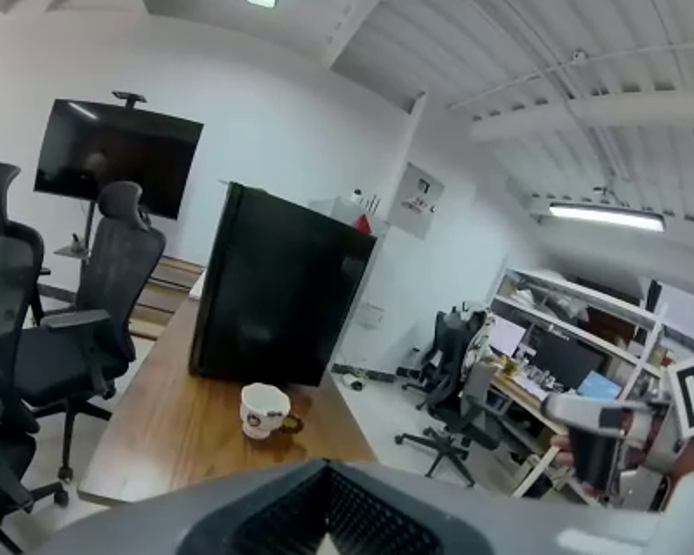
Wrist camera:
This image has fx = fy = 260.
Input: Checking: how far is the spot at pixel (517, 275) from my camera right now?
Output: 338 cm.
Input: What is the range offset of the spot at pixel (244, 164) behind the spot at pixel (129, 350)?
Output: 116 cm.
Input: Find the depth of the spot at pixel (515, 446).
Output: 197 cm.
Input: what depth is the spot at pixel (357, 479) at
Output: 8 cm.
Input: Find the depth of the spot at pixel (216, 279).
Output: 55 cm.
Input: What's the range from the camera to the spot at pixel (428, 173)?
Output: 248 cm.
